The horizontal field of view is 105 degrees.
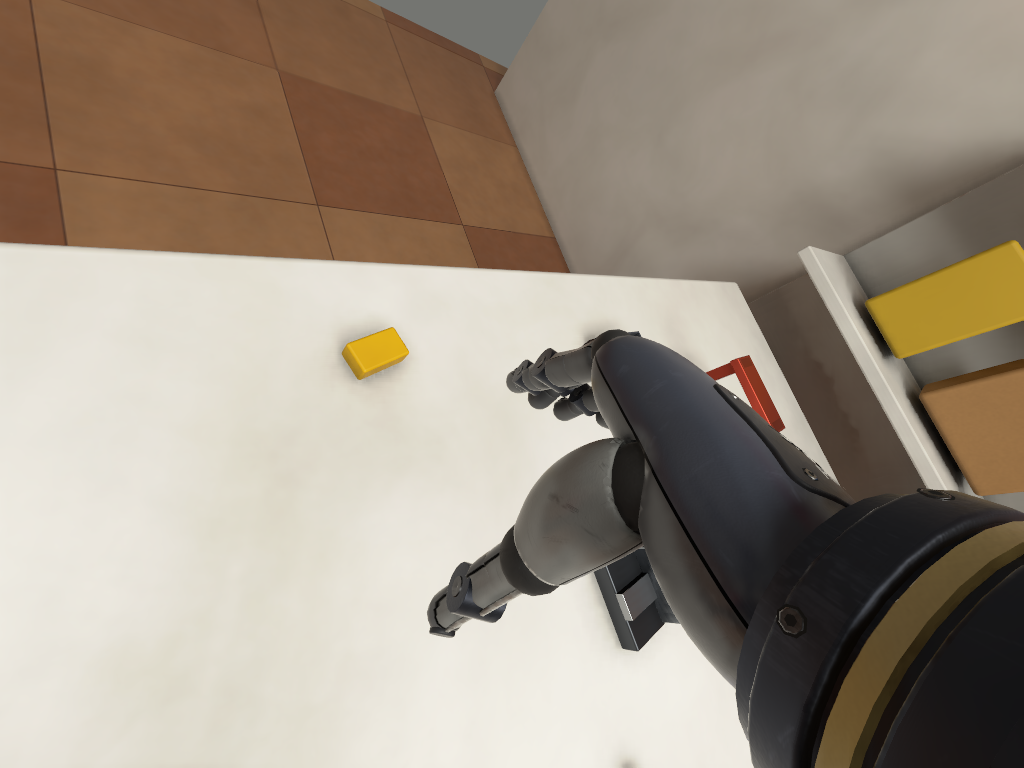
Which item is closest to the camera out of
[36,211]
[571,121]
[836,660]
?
[836,660]

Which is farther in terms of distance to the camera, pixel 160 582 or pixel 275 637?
pixel 275 637

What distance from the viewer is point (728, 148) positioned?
4.755 ft

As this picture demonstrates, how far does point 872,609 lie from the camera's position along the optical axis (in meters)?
0.050

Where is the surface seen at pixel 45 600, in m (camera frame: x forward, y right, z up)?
(0.237, -0.280, -0.130)

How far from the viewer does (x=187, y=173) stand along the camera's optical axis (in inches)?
45.00

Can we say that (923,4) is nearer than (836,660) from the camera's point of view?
No

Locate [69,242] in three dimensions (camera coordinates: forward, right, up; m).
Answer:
(0.930, -1.044, 0.334)

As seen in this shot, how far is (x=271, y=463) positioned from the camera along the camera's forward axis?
1.077 ft

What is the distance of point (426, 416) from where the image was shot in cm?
42.5

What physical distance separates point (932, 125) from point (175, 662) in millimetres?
1823

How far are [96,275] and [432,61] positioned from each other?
2.383 meters

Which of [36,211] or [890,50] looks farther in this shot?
[890,50]

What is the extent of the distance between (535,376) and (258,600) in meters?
0.280

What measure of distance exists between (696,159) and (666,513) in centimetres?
184.7

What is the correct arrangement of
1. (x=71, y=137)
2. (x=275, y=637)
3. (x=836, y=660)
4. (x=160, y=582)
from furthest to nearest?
(x=71, y=137) → (x=275, y=637) → (x=160, y=582) → (x=836, y=660)

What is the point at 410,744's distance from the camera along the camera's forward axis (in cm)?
31.3

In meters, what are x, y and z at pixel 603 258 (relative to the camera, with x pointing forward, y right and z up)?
(1.918, 0.445, 0.611)

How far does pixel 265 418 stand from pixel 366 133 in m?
1.691

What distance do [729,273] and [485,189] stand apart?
1174mm

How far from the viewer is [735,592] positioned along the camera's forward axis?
0.065 metres

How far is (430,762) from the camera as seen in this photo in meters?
0.316

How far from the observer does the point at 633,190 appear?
1.751 meters
